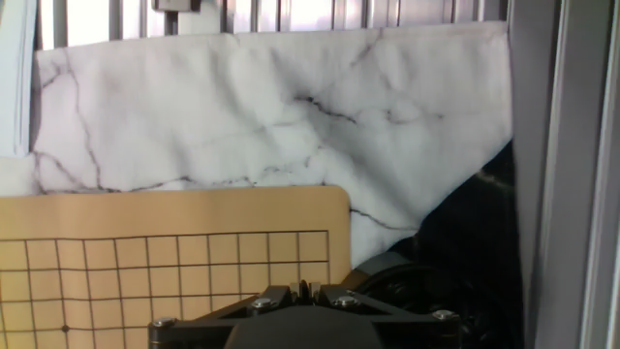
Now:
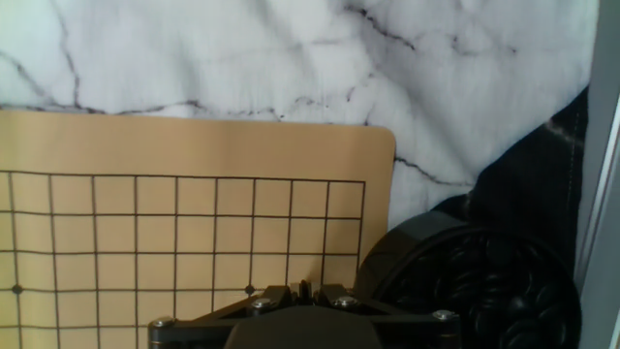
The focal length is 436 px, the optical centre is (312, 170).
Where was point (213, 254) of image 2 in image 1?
[210, 296]
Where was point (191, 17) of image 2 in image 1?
[179, 116]
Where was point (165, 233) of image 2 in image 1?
[171, 280]
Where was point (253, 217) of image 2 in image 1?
[239, 264]
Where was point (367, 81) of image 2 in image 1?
[318, 152]
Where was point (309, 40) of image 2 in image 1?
[270, 123]
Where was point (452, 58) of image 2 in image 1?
[388, 127]
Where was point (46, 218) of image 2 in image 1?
[82, 273]
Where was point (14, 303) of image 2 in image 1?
[63, 340]
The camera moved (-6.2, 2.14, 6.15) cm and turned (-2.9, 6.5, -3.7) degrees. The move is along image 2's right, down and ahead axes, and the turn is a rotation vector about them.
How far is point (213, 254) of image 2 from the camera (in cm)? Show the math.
Match in image 1: (210, 296)
Lens distortion: small
With the camera's turn undone = (210, 296) rotated by (2.9, -6.5, 3.7) degrees = (150, 268)
Disparity in x = 150 − 213 = -63 px
Pixels from centre = 150 − 312 = -162 px
Depth = (focal length × move right − pixels from centre × move ahead) / disparity = (436 × (-6.2) − (-162) × 6.15) / (-63) = (-2703.2 − (-996.3)) / (-63) = -1706.9 / (-63) = 27.1 cm
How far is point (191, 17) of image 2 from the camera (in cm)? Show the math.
Match in image 1: (179, 116)
Lens distortion: small
With the camera's turn undone = (179, 116) rotated by (2.9, -6.5, 3.7) degrees = (126, 80)
Disparity in x = 126 − 191 = -65 px
Pixels from centre = 126 − 312 = -186 px
Depth = (focal length × move right − pixels from centre × move ahead) / disparity = (436 × (-6.2) − (-186) × 6.15) / (-65) = (-2703.2 − (-1143.9)) / (-65) = -1559.3 / (-65) = 24.0 cm
